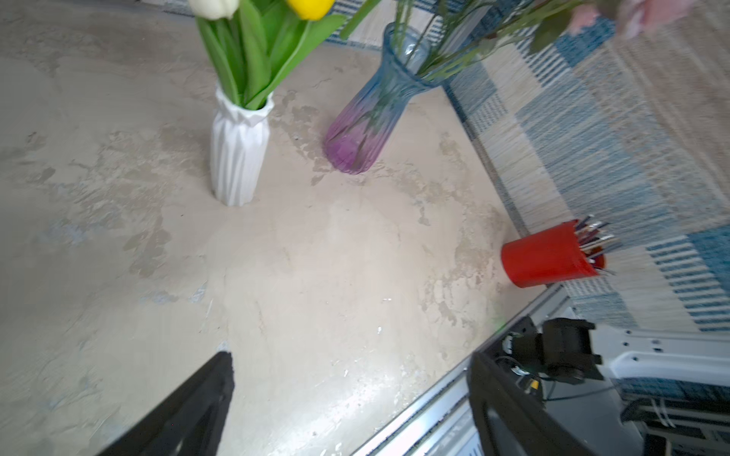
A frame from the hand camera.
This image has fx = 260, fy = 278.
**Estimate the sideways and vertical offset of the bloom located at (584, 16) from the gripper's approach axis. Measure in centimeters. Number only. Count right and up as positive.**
[24.2, 14.7]

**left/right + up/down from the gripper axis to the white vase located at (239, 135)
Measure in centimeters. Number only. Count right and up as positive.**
[-11.5, 4.4]

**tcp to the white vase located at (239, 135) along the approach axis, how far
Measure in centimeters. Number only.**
20.6

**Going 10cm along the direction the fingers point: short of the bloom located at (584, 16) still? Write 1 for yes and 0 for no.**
1

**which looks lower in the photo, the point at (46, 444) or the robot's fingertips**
the point at (46, 444)

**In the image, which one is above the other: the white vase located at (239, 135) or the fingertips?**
the white vase located at (239, 135)

